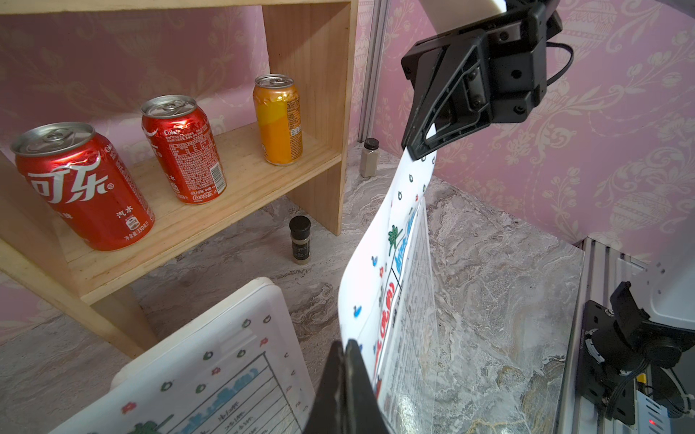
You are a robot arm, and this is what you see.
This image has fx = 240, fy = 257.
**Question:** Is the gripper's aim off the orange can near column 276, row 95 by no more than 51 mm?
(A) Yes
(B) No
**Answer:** B

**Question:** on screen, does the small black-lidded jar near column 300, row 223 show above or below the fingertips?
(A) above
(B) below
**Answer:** A

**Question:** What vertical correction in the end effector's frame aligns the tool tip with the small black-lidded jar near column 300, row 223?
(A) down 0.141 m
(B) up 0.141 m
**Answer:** A

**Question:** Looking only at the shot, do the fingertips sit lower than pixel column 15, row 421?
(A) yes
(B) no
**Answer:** B

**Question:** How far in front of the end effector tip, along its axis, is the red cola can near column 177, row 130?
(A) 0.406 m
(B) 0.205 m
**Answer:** B

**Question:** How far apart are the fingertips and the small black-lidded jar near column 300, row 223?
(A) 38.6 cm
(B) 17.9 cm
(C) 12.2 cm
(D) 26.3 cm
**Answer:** A

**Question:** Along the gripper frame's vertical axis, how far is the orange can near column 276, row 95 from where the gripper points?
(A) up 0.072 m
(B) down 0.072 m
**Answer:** A

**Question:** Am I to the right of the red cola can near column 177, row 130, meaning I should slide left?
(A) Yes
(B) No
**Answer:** A

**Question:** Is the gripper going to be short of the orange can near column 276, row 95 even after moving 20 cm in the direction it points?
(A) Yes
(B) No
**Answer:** A

